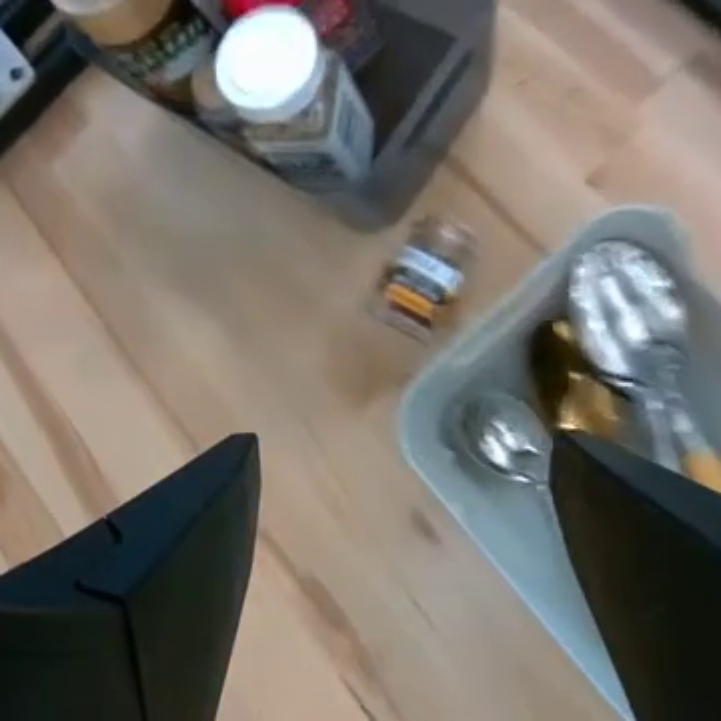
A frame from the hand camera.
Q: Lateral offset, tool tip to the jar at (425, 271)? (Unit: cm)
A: right: 2cm
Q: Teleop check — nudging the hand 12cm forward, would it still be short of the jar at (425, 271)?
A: yes
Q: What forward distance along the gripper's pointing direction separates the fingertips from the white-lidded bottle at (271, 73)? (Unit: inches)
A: approximately 8in
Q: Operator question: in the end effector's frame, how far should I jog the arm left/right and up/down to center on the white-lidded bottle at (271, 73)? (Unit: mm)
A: left: 46mm; up: 71mm
